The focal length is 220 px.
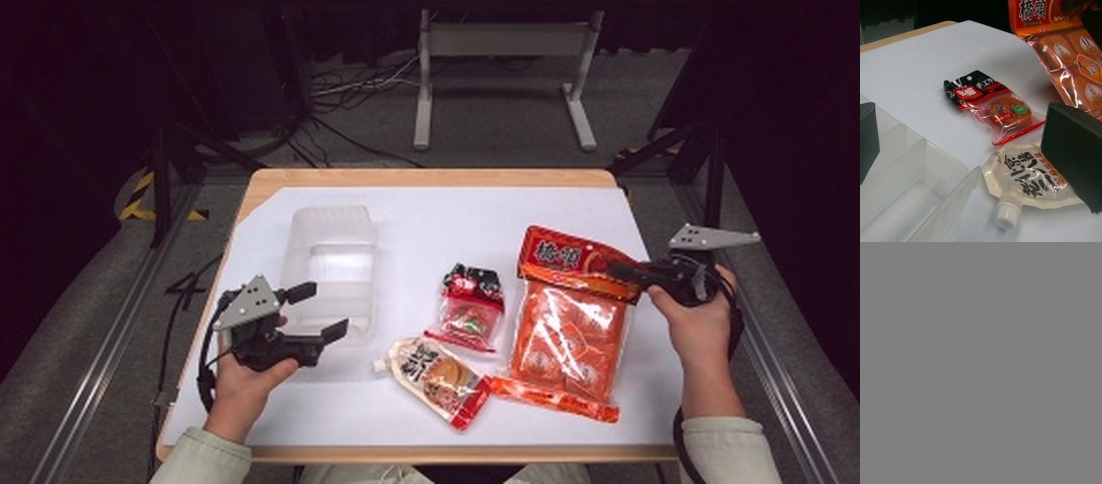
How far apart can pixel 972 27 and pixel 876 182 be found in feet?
1.869

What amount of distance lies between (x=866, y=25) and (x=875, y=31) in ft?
0.345

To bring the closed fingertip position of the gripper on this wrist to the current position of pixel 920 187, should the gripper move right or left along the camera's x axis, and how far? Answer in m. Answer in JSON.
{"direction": "left", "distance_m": 0.050}

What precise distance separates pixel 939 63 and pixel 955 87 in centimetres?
11.4

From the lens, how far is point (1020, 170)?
0.251 meters

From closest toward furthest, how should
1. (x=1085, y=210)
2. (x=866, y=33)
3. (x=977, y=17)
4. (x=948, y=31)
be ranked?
1. (x=1085, y=210)
2. (x=948, y=31)
3. (x=977, y=17)
4. (x=866, y=33)

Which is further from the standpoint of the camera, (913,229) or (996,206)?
(996,206)

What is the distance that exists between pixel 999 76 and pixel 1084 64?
5.48 inches

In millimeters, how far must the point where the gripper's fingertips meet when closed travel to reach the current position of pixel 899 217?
143

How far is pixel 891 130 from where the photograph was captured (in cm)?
18.6

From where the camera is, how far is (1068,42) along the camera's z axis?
38.2cm

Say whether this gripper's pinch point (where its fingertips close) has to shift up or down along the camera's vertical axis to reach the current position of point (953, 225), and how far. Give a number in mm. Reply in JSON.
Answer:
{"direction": "down", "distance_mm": 99}

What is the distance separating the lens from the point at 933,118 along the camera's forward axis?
30.5cm

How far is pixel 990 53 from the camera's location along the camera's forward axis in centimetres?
51.1

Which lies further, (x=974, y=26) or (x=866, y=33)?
(x=866, y=33)

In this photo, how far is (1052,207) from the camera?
0.731 feet

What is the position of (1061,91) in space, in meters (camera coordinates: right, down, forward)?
(0.113, -0.043, 0.335)

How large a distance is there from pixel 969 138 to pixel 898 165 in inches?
4.89

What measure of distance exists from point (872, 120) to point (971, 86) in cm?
28.3

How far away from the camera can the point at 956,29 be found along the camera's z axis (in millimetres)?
600

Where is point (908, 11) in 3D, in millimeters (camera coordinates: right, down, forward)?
(-837, -1261, 2408)

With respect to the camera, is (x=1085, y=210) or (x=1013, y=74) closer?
(x=1085, y=210)

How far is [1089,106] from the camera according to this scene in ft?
1.112

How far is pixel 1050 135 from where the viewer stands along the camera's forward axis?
98 mm

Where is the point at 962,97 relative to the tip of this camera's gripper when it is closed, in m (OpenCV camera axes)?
(-0.017, -0.031, 0.225)

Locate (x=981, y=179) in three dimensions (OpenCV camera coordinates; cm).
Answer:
(0.0, 6.5, 24.3)

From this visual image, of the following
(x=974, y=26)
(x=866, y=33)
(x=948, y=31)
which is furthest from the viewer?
(x=866, y=33)
